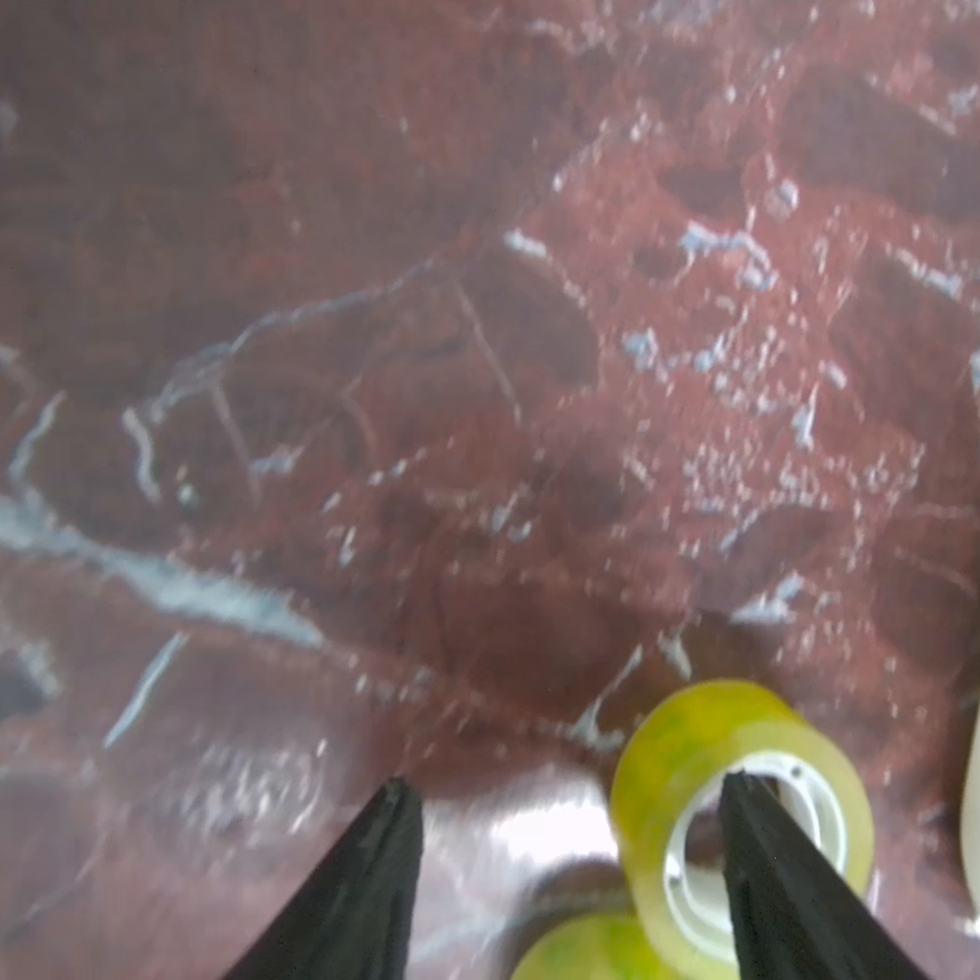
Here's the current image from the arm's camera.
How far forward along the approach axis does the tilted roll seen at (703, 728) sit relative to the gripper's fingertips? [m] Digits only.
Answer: 0.010
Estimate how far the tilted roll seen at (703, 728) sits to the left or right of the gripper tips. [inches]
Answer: right 1.0
